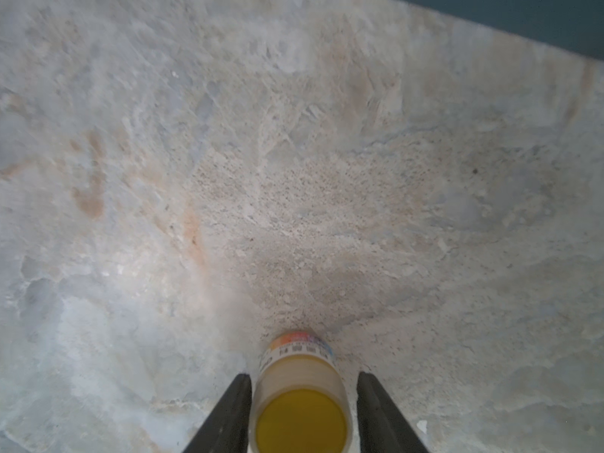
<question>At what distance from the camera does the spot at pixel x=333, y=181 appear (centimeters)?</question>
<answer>10</answer>
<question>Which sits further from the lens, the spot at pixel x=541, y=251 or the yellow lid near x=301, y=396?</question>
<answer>spot at pixel x=541, y=251</answer>
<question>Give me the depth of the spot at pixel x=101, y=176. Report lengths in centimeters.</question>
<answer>10</answer>
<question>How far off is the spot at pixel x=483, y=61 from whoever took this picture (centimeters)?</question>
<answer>10</answer>
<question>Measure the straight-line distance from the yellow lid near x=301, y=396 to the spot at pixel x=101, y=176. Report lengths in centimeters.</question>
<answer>10</answer>
